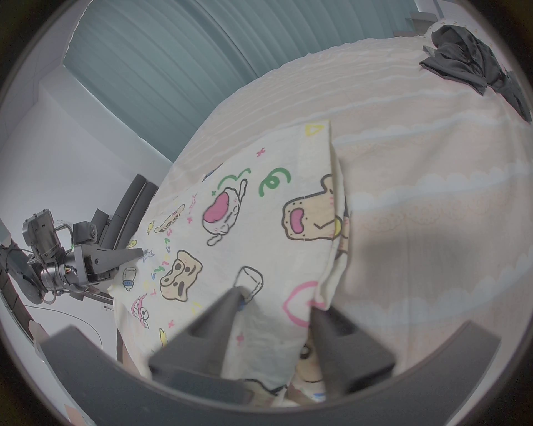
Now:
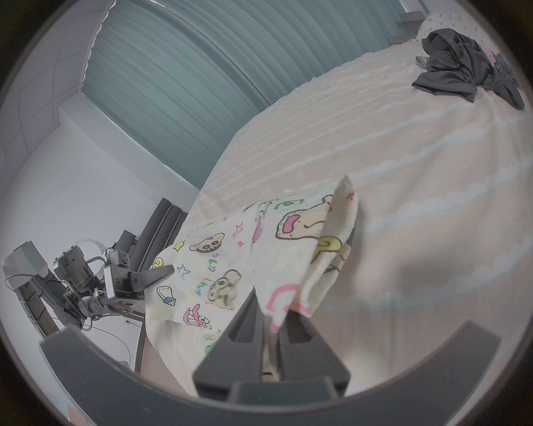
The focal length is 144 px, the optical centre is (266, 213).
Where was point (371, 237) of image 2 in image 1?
[382, 215]
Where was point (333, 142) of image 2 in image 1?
[326, 104]
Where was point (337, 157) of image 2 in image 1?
[331, 118]
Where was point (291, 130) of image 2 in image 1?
[277, 95]
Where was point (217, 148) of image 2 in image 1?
[198, 121]
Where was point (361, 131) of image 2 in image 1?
[361, 95]
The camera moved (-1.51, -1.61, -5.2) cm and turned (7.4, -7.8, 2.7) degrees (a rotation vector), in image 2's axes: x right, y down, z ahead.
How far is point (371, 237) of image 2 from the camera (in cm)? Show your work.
Match in image 1: (382, 215)
Lens distortion: too large to triangulate
Estimated depth ≈ 12.0 cm
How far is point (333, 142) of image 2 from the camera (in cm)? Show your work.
Match in image 1: (326, 104)
Lens distortion: too large to triangulate
Estimated depth ≈ 23.6 cm
